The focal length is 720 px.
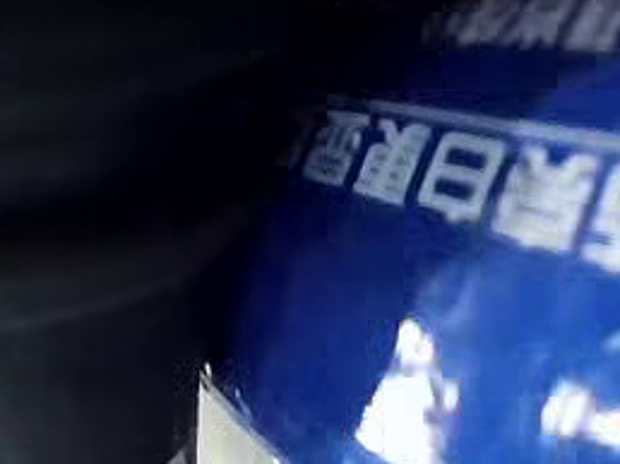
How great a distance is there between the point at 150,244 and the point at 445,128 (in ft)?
0.083

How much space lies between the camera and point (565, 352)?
0.162ft

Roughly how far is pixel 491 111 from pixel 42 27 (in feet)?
0.106

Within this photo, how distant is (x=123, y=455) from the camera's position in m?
0.066

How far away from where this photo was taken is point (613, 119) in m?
0.051

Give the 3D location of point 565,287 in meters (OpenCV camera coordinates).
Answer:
(0.018, 0.004, 0.050)

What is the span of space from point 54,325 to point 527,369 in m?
0.037

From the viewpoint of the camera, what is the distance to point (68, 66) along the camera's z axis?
0.168ft

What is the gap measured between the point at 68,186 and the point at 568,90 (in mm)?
38

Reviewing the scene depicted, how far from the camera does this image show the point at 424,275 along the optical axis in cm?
5.9

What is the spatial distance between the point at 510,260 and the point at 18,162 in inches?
1.43

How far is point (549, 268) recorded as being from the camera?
0.051 metres

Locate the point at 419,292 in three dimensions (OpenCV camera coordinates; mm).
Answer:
(9, 5, 60)

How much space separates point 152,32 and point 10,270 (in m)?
0.020

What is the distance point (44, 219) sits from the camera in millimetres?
56

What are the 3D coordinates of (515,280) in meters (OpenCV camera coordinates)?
(0.015, 0.004, 0.053)

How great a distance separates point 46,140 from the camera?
0.053 m

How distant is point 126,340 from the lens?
61 millimetres
